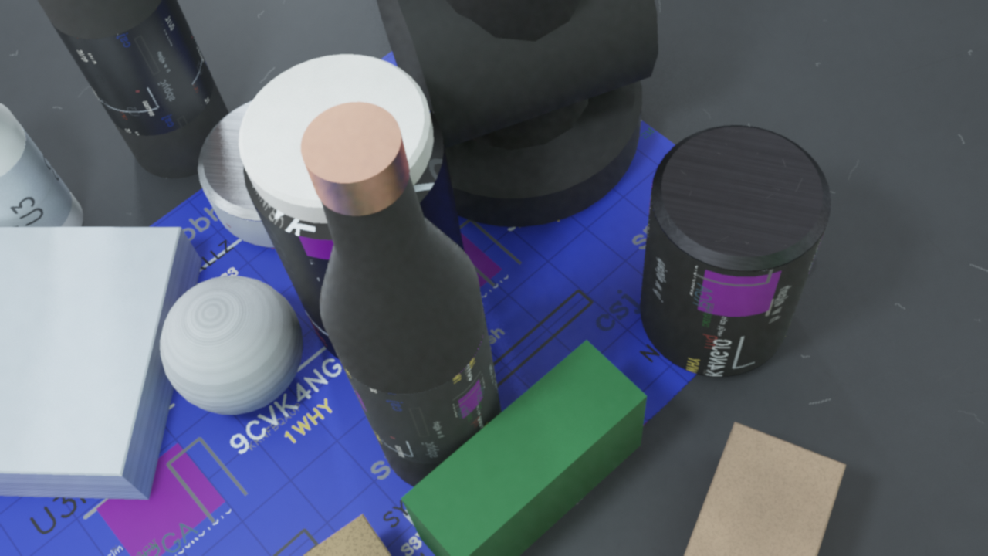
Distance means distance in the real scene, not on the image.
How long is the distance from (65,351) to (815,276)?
0.377m

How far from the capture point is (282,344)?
0.480 m

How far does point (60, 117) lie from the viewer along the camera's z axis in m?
0.627

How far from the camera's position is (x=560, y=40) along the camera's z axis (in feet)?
1.549

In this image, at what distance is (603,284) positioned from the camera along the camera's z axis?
0.539 m

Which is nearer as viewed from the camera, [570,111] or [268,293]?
[268,293]

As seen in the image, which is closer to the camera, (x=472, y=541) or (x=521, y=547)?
(x=472, y=541)

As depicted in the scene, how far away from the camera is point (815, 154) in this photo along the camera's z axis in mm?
572

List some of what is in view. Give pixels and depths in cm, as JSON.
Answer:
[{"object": "ball", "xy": [231, 344], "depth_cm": 46.6}, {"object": "can", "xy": [729, 247], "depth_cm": 41.7}]

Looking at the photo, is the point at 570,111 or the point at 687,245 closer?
the point at 687,245

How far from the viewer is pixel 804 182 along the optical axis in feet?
1.409

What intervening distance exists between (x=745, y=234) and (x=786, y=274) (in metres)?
0.025

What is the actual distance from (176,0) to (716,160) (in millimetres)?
288

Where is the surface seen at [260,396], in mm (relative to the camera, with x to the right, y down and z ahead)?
(-109, 55, 482)

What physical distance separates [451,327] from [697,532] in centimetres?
14.7

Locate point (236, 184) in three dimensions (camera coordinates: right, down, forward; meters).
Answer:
(-0.136, -0.049, 0.545)

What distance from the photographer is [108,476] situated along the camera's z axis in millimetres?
470

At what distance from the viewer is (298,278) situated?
45.3 cm
